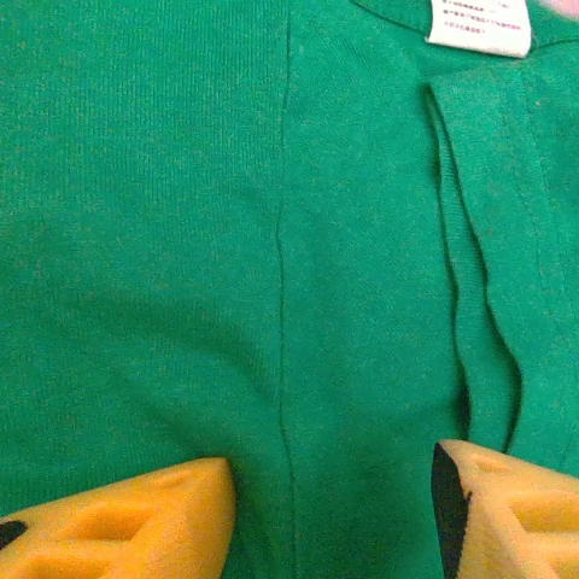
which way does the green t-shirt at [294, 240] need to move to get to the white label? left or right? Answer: Right
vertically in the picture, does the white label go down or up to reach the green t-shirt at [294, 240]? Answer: Down
